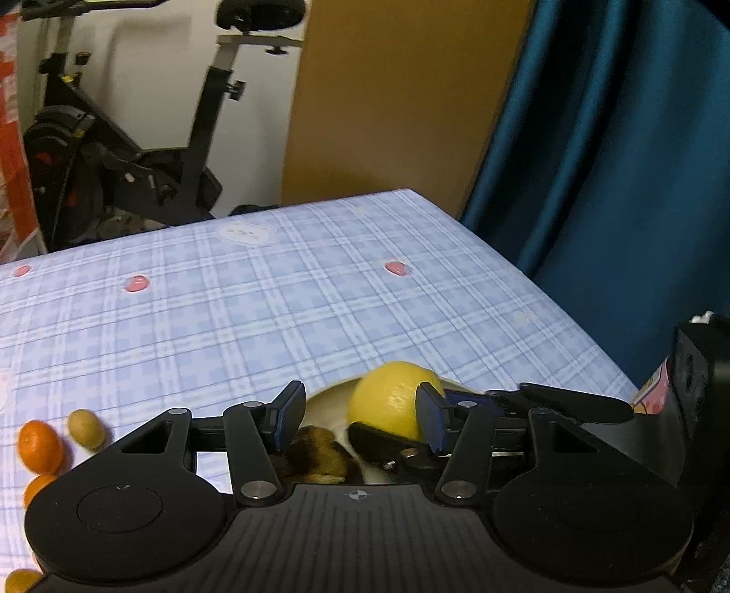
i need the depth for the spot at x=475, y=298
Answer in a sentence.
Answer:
The distance from the camera to the spot at x=475, y=298 comes out to 13.6 inches.
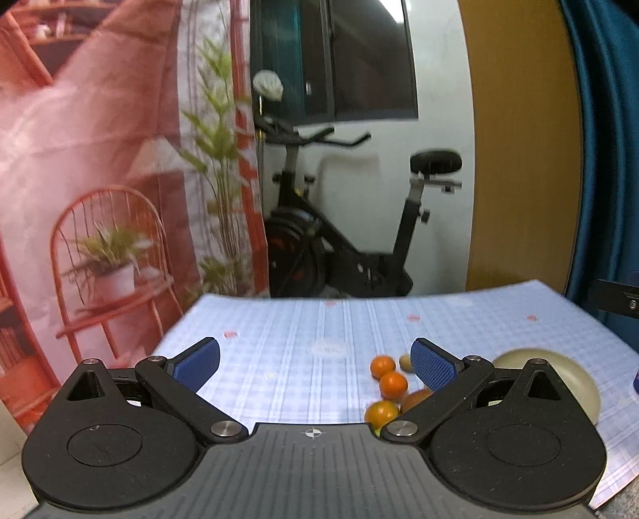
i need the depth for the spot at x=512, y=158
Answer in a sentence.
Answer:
The distance from the camera to the spot at x=512, y=158 comes out to 23.0 inches.
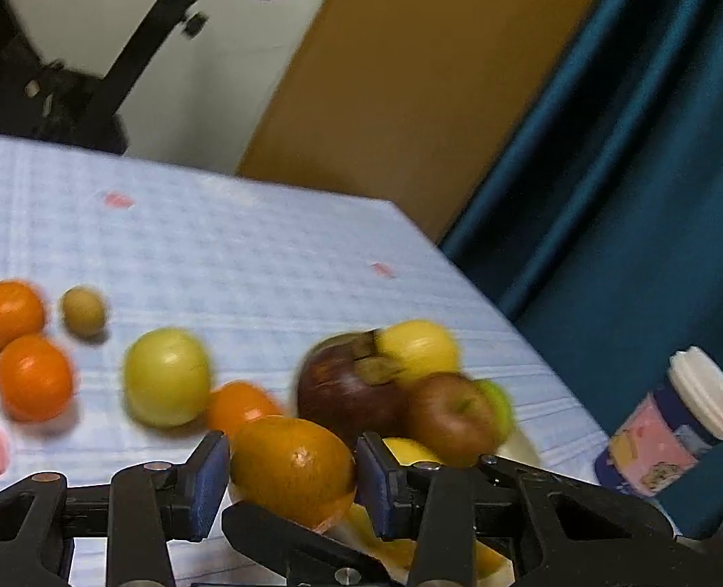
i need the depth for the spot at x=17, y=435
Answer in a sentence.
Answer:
The distance from the camera to the spot at x=17, y=435 comes out to 6.8 inches.
